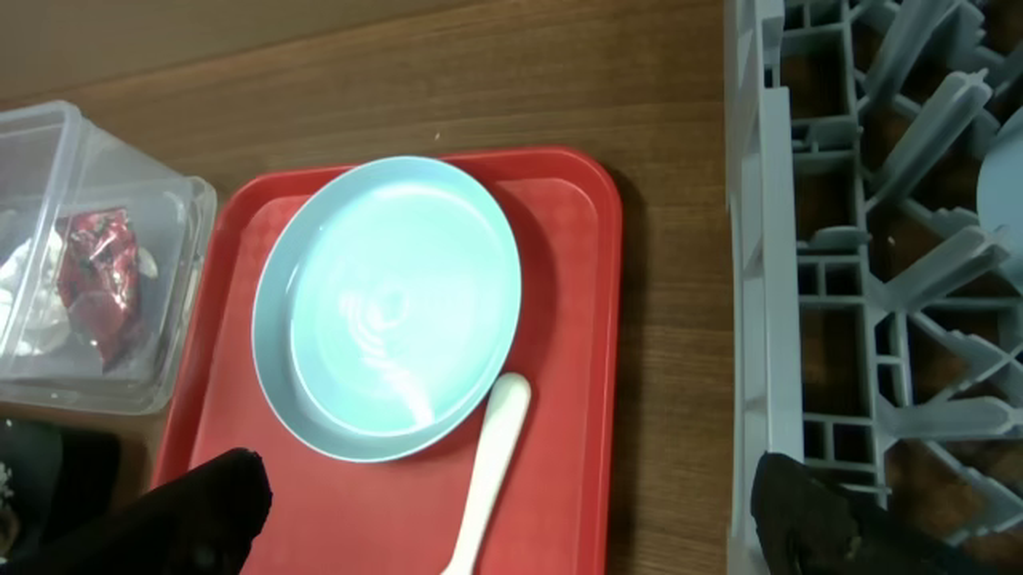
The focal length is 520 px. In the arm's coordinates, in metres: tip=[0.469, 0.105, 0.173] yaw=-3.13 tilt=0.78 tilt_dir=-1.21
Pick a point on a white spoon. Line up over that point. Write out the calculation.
White spoon: at (509, 393)
Going straight down, the gripper lands at: (622, 457)
Gap right in the picture: about -0.057 m
Gap up in the picture: about 0.031 m
Picture right, in the arm's axes = (cos(yaw), sin(yaw)) = (cos(-3.13), sin(-3.13)) = (-1.000, -0.012)
Picture up, in the arm's axes = (-sin(yaw), cos(yaw)) = (0.012, -1.000)
Move = gap right * picture right + gap up * picture up = -0.057 * (-1.000, -0.012) + 0.031 * (0.012, -1.000) = (0.057, -0.030) m
Goal = tip + move = (0.469, 0.105) + (0.057, -0.030) = (0.526, 0.075) m
Length of the move = sqrt(0.057^2 + (-0.030)^2) = 0.064 m
Lined up to begin with (within 0.02 m)? 0.064 >= 0.02, so no
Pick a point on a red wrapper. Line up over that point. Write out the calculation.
Red wrapper: at (98, 280)
Going straight down, the gripper lands at: (622, 457)
Gap right in the picture: about -0.384 m
Gap up in the picture: about 0.119 m
Picture right, in the arm's axes = (cos(yaw), sin(yaw)) = (cos(-3.13), sin(-3.13)) = (-1.000, -0.012)
Picture up, in the arm's axes = (-sin(yaw), cos(yaw)) = (0.012, -1.000)
Move = gap right * picture right + gap up * picture up = -0.384 * (-1.000, -0.012) + 0.119 * (0.012, -1.000) = (0.385, -0.114) m
Goal = tip + move = (0.469, 0.105) + (0.385, -0.114) = (0.854, -0.009) m
Length of the move = sqrt(0.385^2 + (-0.114)^2) = 0.402 m
Lined up to begin with (within 0.02 m)? 0.402 >= 0.02, so no
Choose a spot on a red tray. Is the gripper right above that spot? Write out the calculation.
Red tray: at (363, 518)
Going straight down, the gripper lands at: (622, 457)
Gap right in the picture: about -0.147 m
Gap up in the picture: about -0.037 m
Picture right, in the arm's axes = (cos(yaw), sin(yaw)) = (cos(-3.13), sin(-3.13)) = (-1.000, -0.012)
Picture up, in the arm's axes = (-sin(yaw), cos(yaw)) = (0.012, -1.000)
Move = gap right * picture right + gap up * picture up = -0.147 * (-1.000, -0.012) + (-0.037) * (0.012, -1.000) = (0.147, 0.039) m
Goal = tip + move = (0.469, 0.105) + (0.147, 0.039) = (0.616, 0.144) m
Length of the move = sqrt(0.147^2 + 0.039^2) = 0.152 m
Lined up (within 0.02 m)? 0.152 >= 0.02, so no
